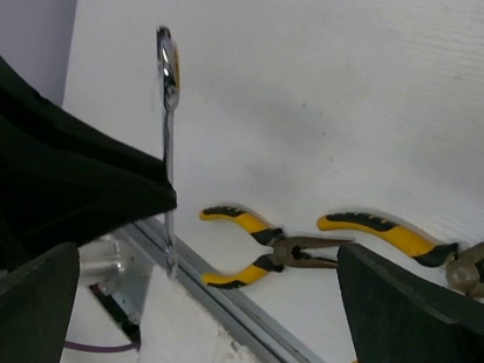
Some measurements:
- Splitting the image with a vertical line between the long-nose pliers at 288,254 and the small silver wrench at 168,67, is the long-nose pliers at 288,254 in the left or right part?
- right
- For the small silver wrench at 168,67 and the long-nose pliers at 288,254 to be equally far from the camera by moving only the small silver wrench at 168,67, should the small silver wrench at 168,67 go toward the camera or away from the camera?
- away from the camera
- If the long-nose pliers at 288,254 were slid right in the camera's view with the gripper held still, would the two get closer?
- no
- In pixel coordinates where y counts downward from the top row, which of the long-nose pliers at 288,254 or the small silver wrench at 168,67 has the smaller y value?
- the small silver wrench
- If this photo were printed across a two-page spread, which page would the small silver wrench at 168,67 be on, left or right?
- left
